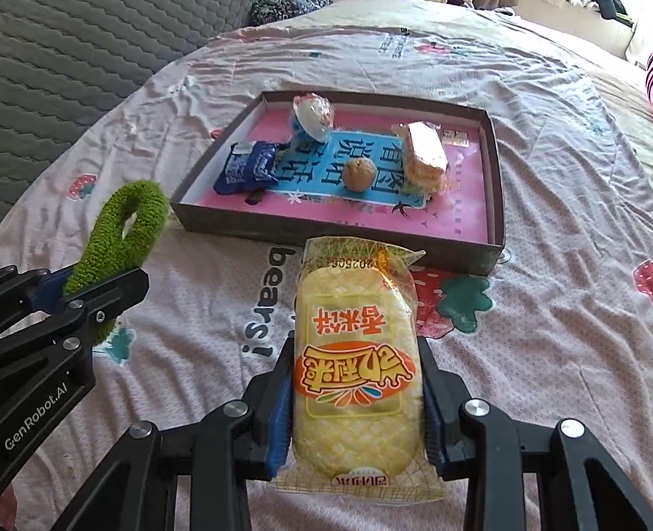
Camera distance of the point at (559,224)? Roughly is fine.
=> Roughly 26 centimetres.
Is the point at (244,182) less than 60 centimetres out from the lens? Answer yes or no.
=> Yes.
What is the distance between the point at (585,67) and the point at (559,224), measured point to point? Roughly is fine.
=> Roughly 82 centimetres.
